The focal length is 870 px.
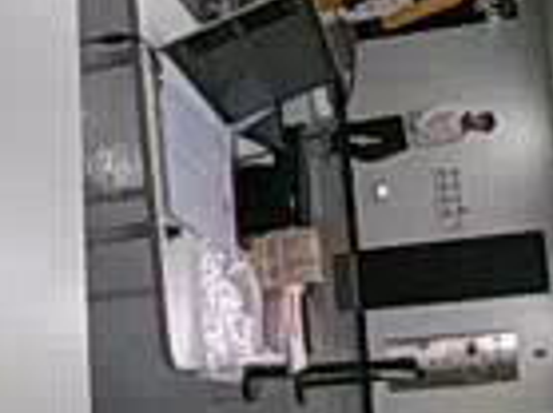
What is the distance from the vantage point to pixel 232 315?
146.2 cm

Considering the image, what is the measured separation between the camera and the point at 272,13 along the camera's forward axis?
4.116 ft

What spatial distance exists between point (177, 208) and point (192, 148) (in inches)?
5.90

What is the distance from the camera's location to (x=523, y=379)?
8.636 m

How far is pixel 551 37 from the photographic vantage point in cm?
867.1

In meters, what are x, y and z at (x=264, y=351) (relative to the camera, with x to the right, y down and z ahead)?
(-0.024, 0.292, 1.705)

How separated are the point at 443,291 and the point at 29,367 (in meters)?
8.468

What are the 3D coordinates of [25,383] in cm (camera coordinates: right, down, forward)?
(-15.6, 11.1, 52.7)

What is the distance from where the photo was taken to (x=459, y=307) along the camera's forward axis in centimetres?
872.5

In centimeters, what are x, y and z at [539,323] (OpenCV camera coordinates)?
(263.9, 119.2, 863.5)

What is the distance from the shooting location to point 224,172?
153.9 centimetres

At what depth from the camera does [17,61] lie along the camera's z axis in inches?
23.03

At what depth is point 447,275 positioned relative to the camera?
8767 mm

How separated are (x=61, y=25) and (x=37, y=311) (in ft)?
0.743

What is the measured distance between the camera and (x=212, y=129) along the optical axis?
1.485m
